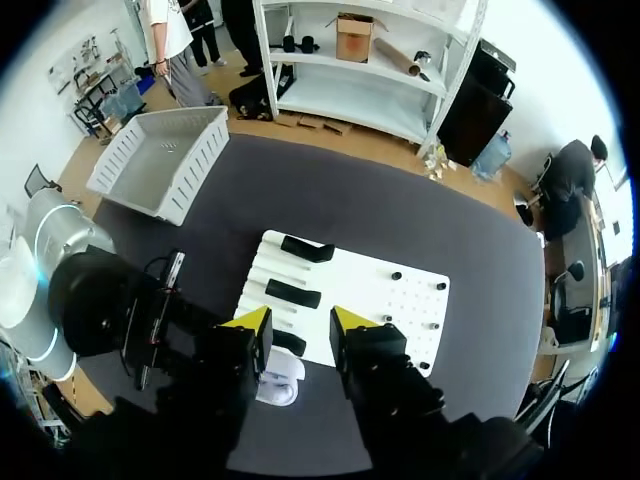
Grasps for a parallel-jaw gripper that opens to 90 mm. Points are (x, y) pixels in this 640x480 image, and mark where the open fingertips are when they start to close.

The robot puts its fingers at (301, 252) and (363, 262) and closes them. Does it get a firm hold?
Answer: No

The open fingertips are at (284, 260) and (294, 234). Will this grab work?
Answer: Yes

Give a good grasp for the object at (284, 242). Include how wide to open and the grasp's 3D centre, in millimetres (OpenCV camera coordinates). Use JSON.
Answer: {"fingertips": [[302, 267], [311, 239]], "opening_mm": 42, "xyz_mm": [0, 27, 286]}

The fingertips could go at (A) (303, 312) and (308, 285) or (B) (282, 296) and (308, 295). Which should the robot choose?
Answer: A

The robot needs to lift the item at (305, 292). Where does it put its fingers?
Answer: [[288, 310], [298, 280]]

